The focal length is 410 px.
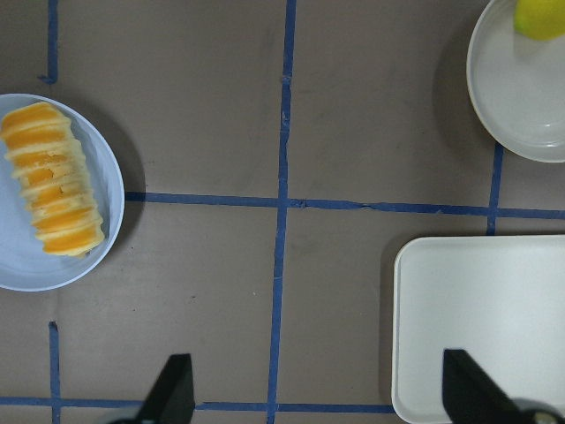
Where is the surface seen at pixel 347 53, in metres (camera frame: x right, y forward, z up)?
(0.067, 0.433, 0.169)

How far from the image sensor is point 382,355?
477mm

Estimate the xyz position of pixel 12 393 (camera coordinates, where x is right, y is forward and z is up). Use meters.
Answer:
(-0.309, 0.464, -0.206)

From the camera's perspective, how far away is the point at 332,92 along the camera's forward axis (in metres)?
0.437

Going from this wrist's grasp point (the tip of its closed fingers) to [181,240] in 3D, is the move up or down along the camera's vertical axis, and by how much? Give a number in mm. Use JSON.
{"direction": "up", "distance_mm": 28}

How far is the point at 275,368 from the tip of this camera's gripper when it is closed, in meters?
0.337

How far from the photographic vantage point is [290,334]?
1.540 ft

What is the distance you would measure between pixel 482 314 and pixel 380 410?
6.51 inches

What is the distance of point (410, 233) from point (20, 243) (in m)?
0.430

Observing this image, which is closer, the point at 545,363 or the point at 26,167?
the point at 26,167

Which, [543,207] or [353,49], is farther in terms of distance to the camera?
[543,207]

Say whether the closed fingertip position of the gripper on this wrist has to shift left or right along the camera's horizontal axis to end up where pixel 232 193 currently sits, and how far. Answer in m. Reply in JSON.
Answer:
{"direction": "left", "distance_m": 0.068}

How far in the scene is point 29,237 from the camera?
1.459 feet

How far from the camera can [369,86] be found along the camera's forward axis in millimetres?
438

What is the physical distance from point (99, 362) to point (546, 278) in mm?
522

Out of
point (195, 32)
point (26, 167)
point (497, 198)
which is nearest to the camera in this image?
point (26, 167)

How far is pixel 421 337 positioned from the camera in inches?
18.66

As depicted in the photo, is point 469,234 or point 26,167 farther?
point 469,234

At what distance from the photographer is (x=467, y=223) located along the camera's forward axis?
46.2 centimetres

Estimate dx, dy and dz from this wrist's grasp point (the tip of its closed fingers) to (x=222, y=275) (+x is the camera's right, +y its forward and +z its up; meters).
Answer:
(-0.080, 0.297, -0.011)

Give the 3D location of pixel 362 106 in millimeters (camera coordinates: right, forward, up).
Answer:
(85, 440, 115)

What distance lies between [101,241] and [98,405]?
198 millimetres

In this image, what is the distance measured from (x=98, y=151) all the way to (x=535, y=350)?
1.782 ft

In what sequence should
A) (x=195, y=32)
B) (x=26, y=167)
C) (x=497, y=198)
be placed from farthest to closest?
(x=497, y=198)
(x=195, y=32)
(x=26, y=167)

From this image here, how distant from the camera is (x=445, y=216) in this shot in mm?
460

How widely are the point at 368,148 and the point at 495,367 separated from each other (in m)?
0.301

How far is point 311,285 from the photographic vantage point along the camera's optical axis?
1.521 feet
